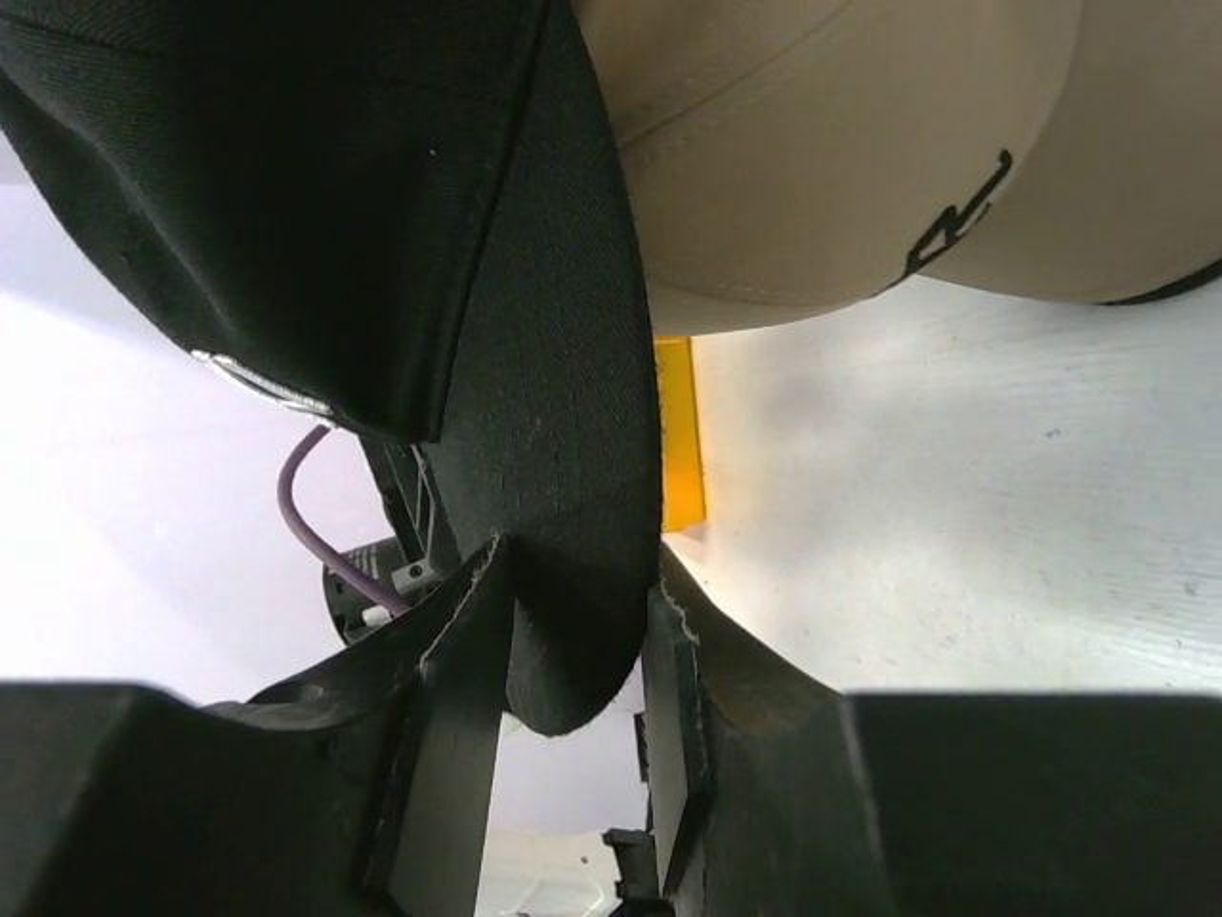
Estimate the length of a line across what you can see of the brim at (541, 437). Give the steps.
True size ≈ 12.8 cm
Edge pixels: (541, 46), (541, 730)
Size in pixels = 730 - 46 = 684 px
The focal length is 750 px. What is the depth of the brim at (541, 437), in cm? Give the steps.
Depth = focal length · true size / size in pixels = 750 · 12.8 / 684 = 14.0 cm
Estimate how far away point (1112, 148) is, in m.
0.19
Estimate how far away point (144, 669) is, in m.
0.90
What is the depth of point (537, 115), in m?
0.12
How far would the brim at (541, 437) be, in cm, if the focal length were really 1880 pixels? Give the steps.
Depth = focal length · true size / size in pixels = 1880 · 12.8 / 684 = 35.2 cm
